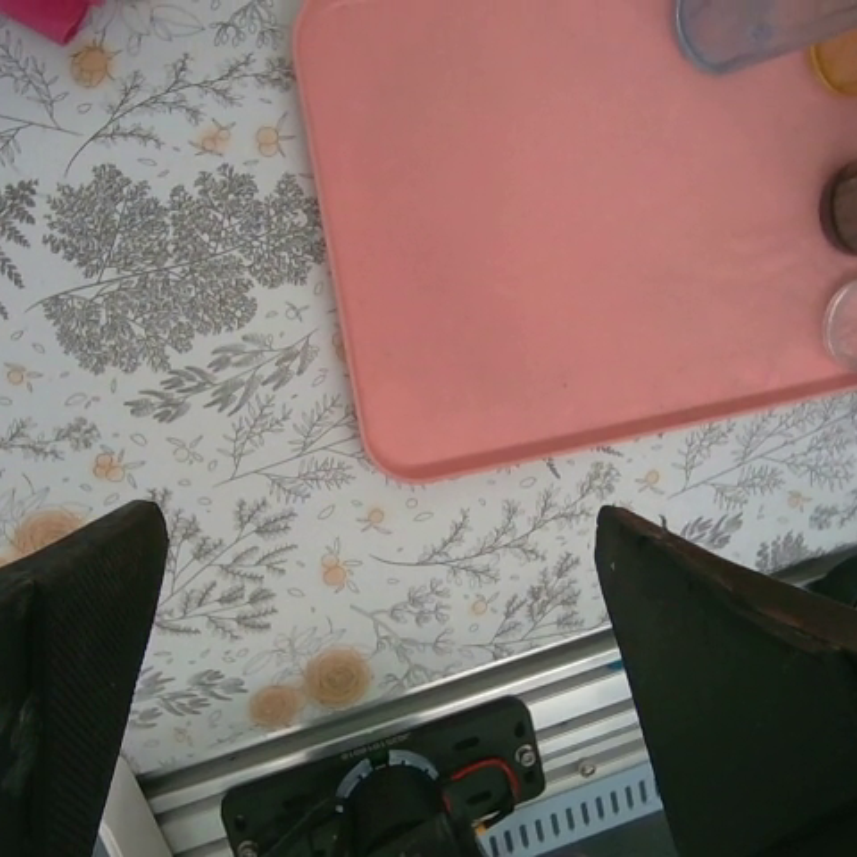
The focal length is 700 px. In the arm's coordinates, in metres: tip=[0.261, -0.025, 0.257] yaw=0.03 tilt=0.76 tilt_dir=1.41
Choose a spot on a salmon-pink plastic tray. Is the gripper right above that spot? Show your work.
Salmon-pink plastic tray: at (582, 257)
Spot straight below the gripper: (304, 407)
Gap right in the image ≈ 0.163 m
Gap up in the image ≈ 0.083 m
Image right, in the arm's axes = (cos(yaw), sin(yaw)) = (cos(0.03), sin(0.03)) = (1.000, 0.030)
Image up, in the arm's axes = (-sin(yaw), cos(yaw)) = (-0.030, 1.000)
Move = gap right * image right + gap up * image up = 0.163 * (1.000, 0.030) + 0.083 * (-0.030, 1.000) = (0.161, 0.088) m
Goal = tip + move = (0.261, -0.025) + (0.161, 0.088) = (0.422, 0.063) m
Distance to move = sqrt(0.161^2 + 0.088^2) = 0.183 m
Lined up (within 0.02 m)? 0.183 >= 0.02, so no
